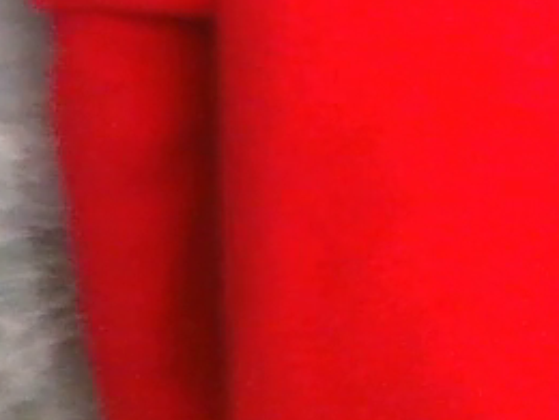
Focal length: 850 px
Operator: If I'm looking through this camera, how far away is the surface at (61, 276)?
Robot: 4.0 in from the camera.
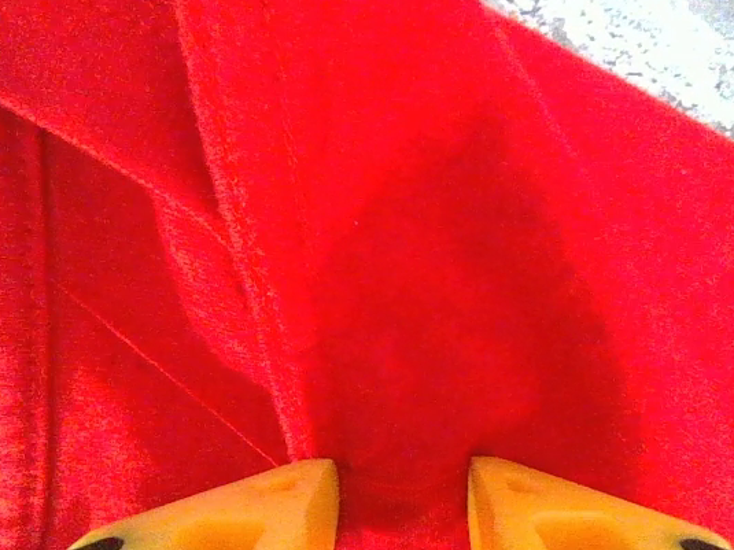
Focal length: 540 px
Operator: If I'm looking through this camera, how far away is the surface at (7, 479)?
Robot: 3.4 in from the camera.
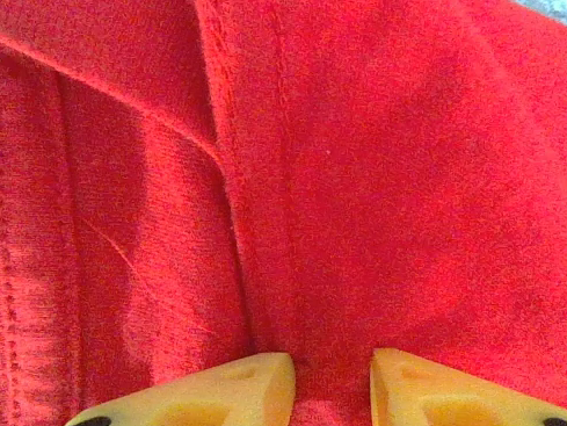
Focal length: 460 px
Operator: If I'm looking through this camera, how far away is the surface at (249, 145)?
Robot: 3.2 in from the camera.
